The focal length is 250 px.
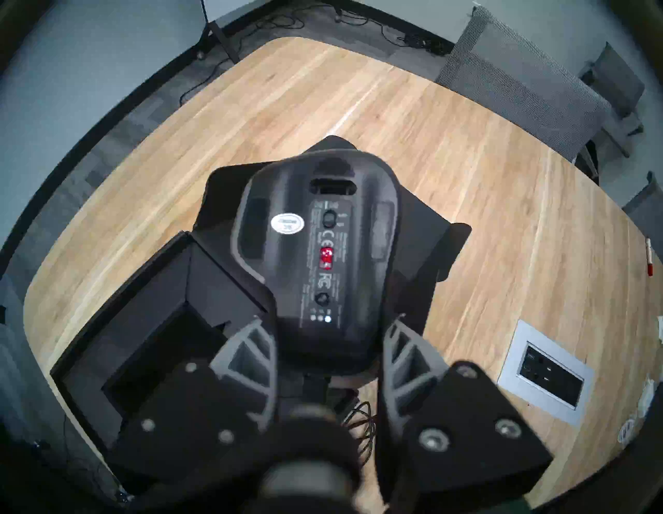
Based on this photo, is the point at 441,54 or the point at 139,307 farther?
the point at 441,54

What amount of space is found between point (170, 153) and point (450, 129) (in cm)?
58.4

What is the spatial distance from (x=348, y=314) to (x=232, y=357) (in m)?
0.047

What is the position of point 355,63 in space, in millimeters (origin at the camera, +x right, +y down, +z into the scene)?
(66, -460, 576)

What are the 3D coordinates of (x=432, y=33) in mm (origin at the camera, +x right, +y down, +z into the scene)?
(863, -1798, 1781)

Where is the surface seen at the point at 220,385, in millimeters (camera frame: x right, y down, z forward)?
(-30, 38, 65)

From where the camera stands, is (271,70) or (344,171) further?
(271,70)

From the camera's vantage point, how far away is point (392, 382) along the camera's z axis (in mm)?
76

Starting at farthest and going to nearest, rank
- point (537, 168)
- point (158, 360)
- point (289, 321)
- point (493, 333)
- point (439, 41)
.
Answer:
1. point (439, 41)
2. point (537, 168)
3. point (493, 333)
4. point (158, 360)
5. point (289, 321)

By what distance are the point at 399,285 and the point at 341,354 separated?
26.4cm

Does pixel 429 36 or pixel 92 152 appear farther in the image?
pixel 429 36

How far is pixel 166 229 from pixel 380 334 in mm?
415

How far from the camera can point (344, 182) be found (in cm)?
11.5

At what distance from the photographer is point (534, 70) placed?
500 millimetres

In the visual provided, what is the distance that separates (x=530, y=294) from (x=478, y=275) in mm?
115

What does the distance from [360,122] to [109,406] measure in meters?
0.586

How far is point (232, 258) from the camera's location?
23.9 cm

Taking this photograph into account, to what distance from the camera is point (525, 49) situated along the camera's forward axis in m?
0.479

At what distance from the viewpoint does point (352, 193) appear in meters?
0.115

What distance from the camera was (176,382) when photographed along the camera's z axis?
0.214 ft

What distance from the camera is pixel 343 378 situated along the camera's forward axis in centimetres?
10.5

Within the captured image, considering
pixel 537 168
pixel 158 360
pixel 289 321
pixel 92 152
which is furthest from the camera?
pixel 92 152

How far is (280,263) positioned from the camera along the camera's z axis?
11.0 centimetres
